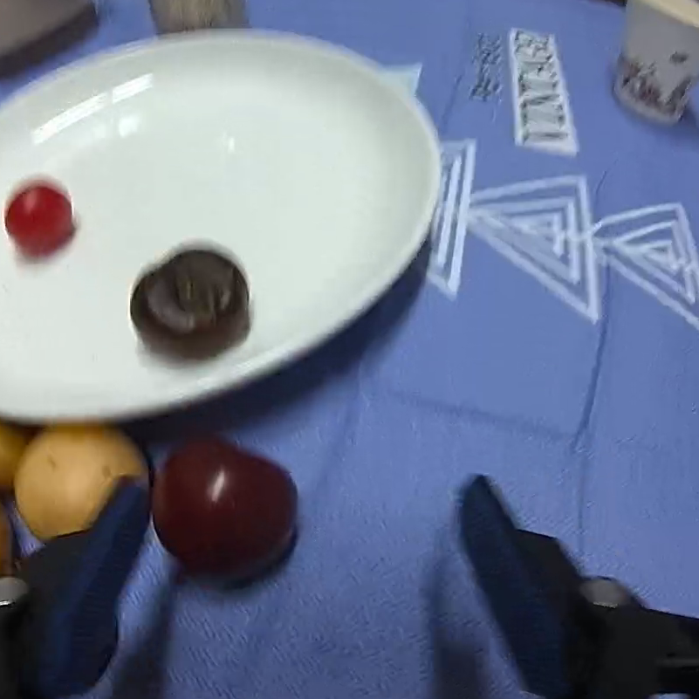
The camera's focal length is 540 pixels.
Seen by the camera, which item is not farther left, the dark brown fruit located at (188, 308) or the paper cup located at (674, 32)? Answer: The paper cup.
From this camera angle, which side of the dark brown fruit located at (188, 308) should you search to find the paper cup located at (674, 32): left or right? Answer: Right.
